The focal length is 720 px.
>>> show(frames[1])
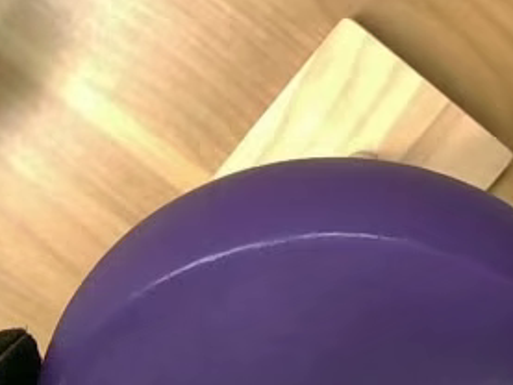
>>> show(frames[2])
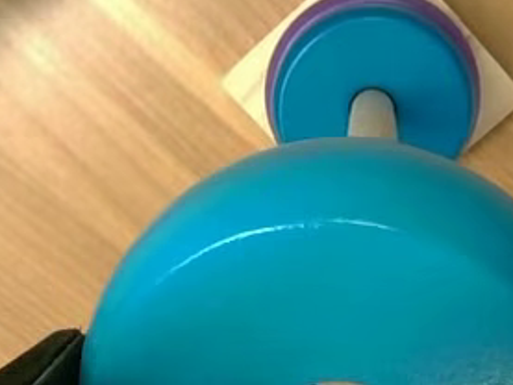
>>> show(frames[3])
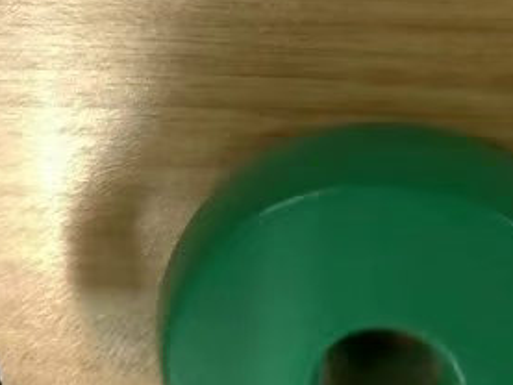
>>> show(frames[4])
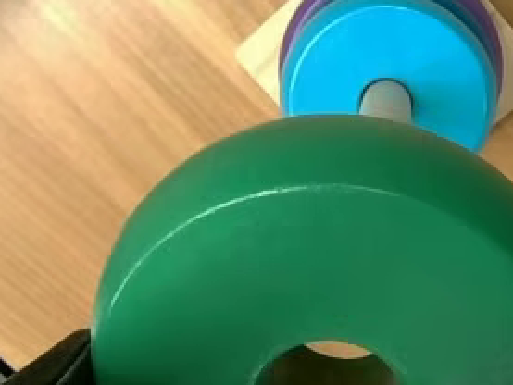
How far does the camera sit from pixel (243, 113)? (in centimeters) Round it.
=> 29 cm.
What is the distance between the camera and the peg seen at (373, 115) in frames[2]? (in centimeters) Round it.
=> 21 cm.
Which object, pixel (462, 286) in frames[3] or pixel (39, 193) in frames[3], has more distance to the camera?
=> Pixel (39, 193) in frames[3].
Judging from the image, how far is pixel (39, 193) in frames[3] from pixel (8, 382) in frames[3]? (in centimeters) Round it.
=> 4 cm.
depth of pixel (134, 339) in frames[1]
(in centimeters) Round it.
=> 8 cm.
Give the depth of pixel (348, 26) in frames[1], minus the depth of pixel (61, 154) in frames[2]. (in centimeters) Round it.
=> -5 cm.
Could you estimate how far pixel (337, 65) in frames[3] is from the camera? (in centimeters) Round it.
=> 9 cm.
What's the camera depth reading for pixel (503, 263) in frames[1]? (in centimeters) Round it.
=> 7 cm.
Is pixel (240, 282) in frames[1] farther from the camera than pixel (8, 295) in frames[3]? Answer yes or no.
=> No.
